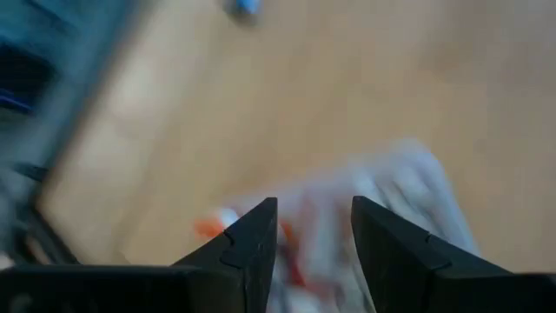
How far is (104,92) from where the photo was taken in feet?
1.667

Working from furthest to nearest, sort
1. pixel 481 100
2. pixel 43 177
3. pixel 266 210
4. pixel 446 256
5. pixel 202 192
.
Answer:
pixel 43 177
pixel 202 192
pixel 481 100
pixel 266 210
pixel 446 256

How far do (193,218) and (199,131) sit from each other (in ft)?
0.379

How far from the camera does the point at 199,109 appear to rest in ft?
1.286

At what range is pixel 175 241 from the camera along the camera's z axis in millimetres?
349

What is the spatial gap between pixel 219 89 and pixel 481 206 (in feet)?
1.062

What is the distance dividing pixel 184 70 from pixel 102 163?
203 millimetres

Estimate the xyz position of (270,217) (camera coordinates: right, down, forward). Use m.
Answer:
(-0.003, 0.018, 0.085)

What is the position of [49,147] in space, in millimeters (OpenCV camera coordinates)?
(-420, -22, 506)

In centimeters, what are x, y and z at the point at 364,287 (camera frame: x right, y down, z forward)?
(7.2, 10.9, 23.9)

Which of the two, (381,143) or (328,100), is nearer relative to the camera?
(381,143)

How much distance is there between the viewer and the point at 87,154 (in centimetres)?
48.0

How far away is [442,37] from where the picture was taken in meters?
0.273

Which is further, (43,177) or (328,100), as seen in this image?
(43,177)

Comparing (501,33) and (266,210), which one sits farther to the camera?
(501,33)

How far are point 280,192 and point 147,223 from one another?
20.0cm

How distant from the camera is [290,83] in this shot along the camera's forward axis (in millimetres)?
337

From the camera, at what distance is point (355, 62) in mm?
307

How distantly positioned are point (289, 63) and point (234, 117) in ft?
0.317

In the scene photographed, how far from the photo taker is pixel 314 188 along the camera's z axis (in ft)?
0.947

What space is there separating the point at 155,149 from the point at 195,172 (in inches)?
3.50

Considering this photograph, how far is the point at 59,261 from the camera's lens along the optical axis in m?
0.416

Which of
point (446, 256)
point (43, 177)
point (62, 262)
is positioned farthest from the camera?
point (43, 177)
